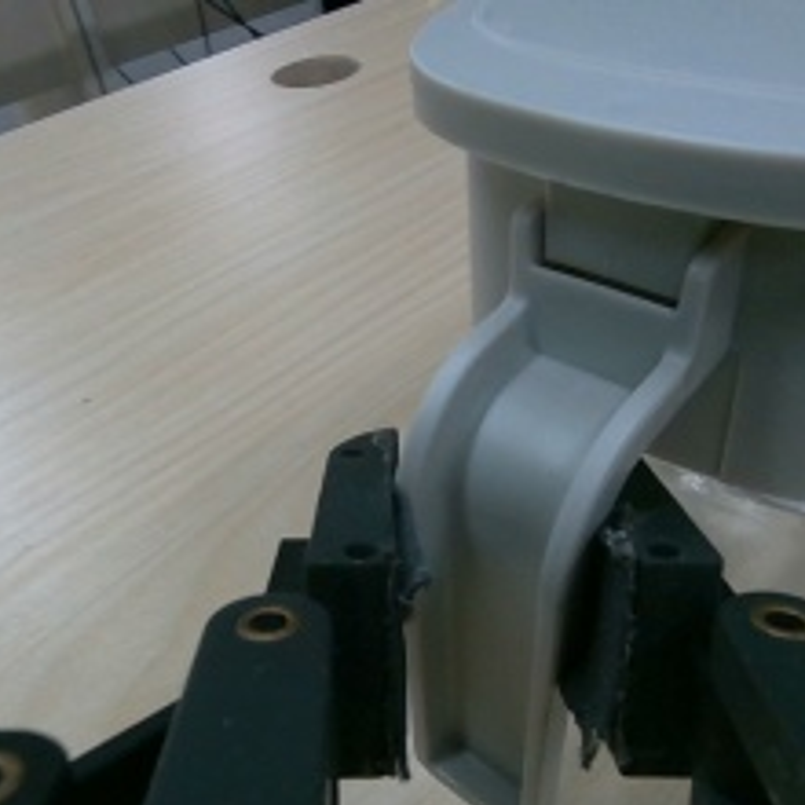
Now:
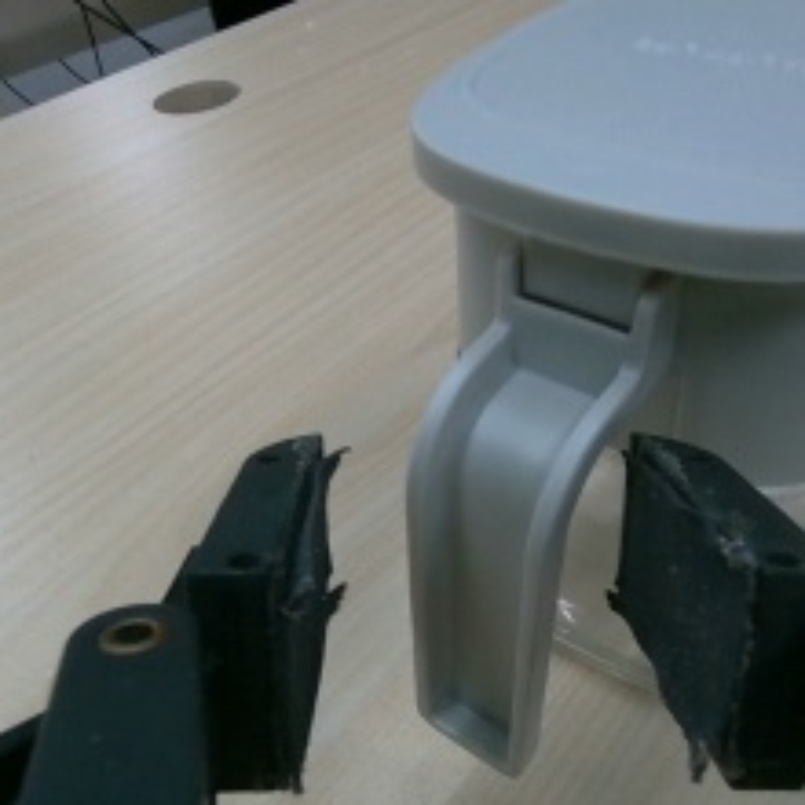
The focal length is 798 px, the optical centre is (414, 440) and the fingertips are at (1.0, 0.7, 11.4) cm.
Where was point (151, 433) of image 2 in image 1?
[264, 406]
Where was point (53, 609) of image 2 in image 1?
[157, 583]
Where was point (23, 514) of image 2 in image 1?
[130, 481]
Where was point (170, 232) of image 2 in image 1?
[286, 203]
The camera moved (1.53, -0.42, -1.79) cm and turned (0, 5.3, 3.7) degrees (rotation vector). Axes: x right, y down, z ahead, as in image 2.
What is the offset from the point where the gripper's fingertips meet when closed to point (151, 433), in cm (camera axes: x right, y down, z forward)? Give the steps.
In image 1: (264, 406)
Lens distortion: small
With the camera's turn undone = (264, 406) rotated by (0, -5.3, -3.7) degrees = (184, 418)
Parallax in x = 184 − 151 = 33 px
Pixels from centre = 184 − 414 = -230 px
Depth = (focal length × move right − pixels from centre × move ahead) ÷ parallax = (798 × 1.53 − (-230) × (-1.79)) ÷ 33 = (1220.94 − 411.7) ÷ 33 = 809.24 ÷ 33 = 24.5 cm
Right of the camera = (x − centre x) × depth ÷ focal length = (151 − 414) × 24.5 ÷ 798 = -8.1 cm
Down from the camera = (y − centre y) × depth ÷ focal length = (433 − 440) × 24.5 ÷ 798 = -0.2 cm
Offset = (right, down, depth) − fingertips = (-8.1, -0.2, 24.5) − (1.0, 0.7, 11.4) = (-9.1, -0.9, 13.1) cm
Would closing now pinch that exact spot? no
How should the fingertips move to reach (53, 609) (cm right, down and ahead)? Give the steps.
In image 1: (157, 583)
Lens distortion: small, but the shift is too small to rely on once the turn is undone
Estimated depth ≈ 19.3 cm
Right of the camera = (x − centre x) × depth ÷ focal length = (53 − 414) × 19.3 ÷ 798 = -8.7 cm
Down from the camera = (y − centre y) × depth ÷ focal length = (609 − 440) × 19.3 ÷ 798 = 4.1 cm
Offset = (right, down, depth) − fingertips = (-8.7, 4.1, 19.3) − (1.0, 0.7, 11.4) = (-9.7, 3.4, 7.9) cm
Would closing now pinch that exact spot? no
